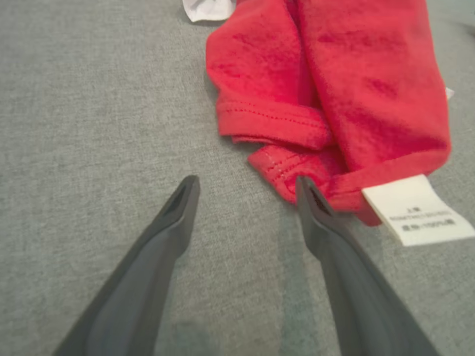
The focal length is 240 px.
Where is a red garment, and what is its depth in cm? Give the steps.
Location: (322, 68)
Opposite edges: (217, 112), (447, 112)
Size in the image = 447 − 217 = 230 px
Physical size ≈ 10.5 cm
Depth = focal length × physical size ÷ size in the image = 240 × 10.5 ÷ 230 = 11.0 cm
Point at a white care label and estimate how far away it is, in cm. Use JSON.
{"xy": [410, 208], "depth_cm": 8.8}
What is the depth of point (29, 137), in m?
0.108
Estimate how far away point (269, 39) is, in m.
0.130
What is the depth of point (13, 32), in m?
0.144
